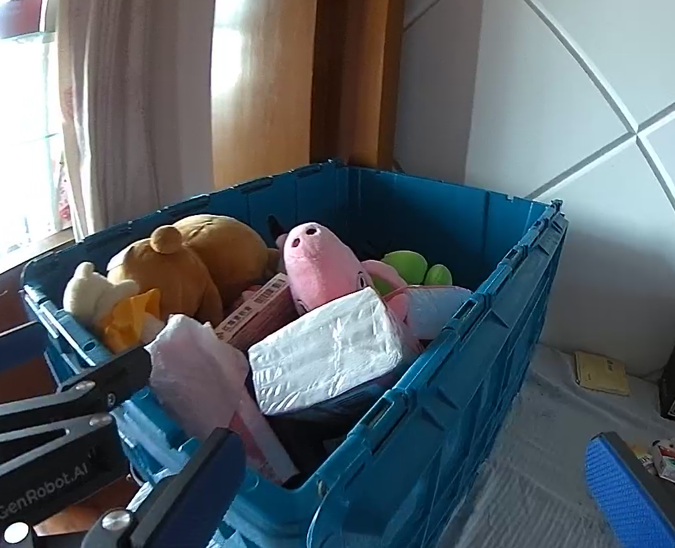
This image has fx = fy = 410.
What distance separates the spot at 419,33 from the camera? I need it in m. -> approximately 0.680 metres
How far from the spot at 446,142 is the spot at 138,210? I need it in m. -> approximately 1.129 metres
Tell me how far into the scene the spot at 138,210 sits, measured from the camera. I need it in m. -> approximately 1.372 metres
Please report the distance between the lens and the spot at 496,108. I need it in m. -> approximately 0.647 metres
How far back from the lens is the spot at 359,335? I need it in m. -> approximately 0.217 metres
